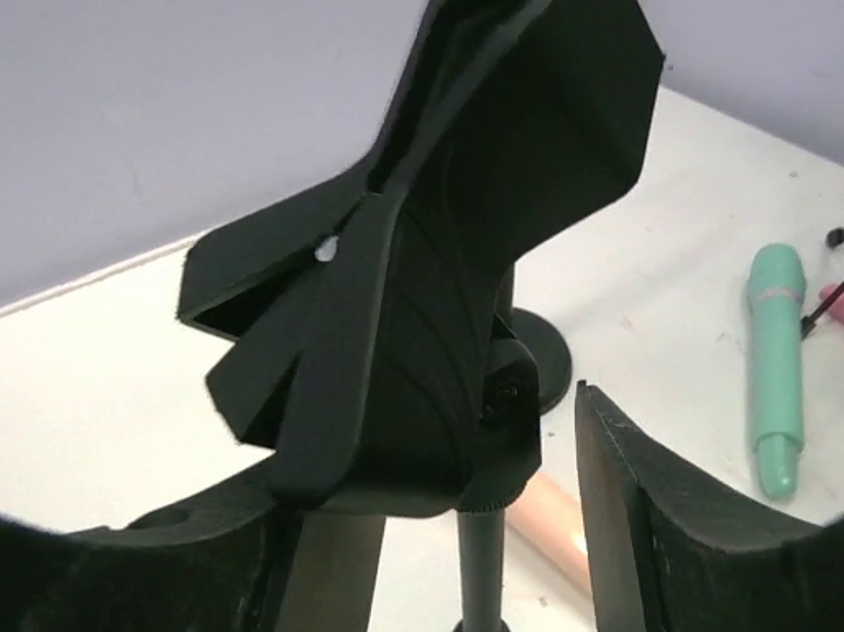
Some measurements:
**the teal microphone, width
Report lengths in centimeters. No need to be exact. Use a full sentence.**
The teal microphone is approximately 3 cm in width.

